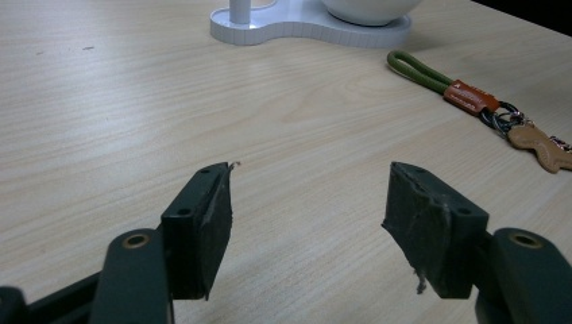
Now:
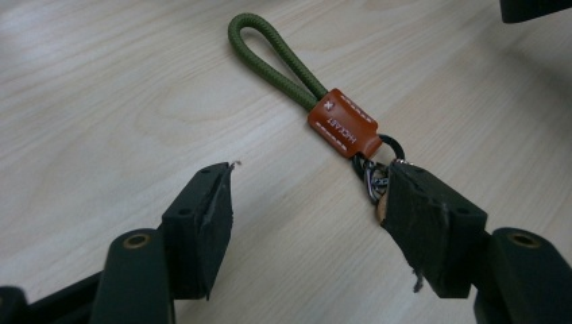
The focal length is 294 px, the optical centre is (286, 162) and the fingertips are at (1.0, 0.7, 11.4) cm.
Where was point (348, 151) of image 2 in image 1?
[476, 109]
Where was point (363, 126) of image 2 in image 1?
[483, 96]
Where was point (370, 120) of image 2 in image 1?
[487, 94]
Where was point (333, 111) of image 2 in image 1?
[461, 89]
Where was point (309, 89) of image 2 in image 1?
[441, 82]
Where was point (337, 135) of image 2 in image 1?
[467, 100]
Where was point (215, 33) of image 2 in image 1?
[378, 61]
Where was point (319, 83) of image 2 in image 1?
[447, 77]
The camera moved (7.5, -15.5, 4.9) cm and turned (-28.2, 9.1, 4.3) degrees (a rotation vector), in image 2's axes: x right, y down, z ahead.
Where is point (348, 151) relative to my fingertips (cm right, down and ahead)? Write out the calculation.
In image 1: (476, 109)
Lens distortion: small
Corrected for the turn = (476, 109) rotated by (28.2, -9.1, -4.3) degrees = (442, -72)
Parallax in y = -72 - 151 = -223 px
Pixels from centre = -72 - 162 = -234 px
Depth = (focal length · move down - pixels from centre · move ahead) / parallax = (294 · (-15.5) - (-234) · 4.9) / (-223) = (-4557 - (-1146.6)) / (-223) = -3410.4 / (-223) = 15.3 cm
Right of the camera = (x - centre x) · depth / focal length = (348 - 286) · 15.3 / 294 = 3.2 cm
Down from the camera = (y - centre y) · depth / focal length = (151 - 162) · 15.3 / 294 = -0.6 cm
From the fingertips = (right, down, depth) - fingertips = (3.2, -0.6, 15.3) - (1.0, 0.7, 11.4) = (2.2, -1.3, 3.9) cm
Between the fingers? no
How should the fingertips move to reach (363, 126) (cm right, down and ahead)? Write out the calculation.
In image 1: (483, 96)
Lens distortion: small
Corrected for the turn = (483, 96) rotated by (28.2, -9.1, -4.3) degrees = (453, -92)
Parallax in y = -92 - 126 = -218 px
Pixels from centre = -92 - 162 = -254 px
Depth = (focal length · move down - pixels from centre · move ahead) / parallax = (294 · (-15.5) - (-254) · 4.9) / (-218) = (-4557 - (-1244.6)) / (-218) = -3312.4 / (-218) = 15.2 cm
Right of the camera = (x - centre x) · depth / focal length = (363 - 286) · 15.2 / 294 = 4.0 cm
Down from the camera = (y - centre y) · depth / focal length = (126 - 162) · 15.2 / 294 = -1.9 cm
From the fingertips = (right, down, depth) - fingertips = (4.0, -1.9, 15.2) - (1.0, 0.7, 11.4) = (3.0, -2.6, 3.8) cm
Between the fingers? no
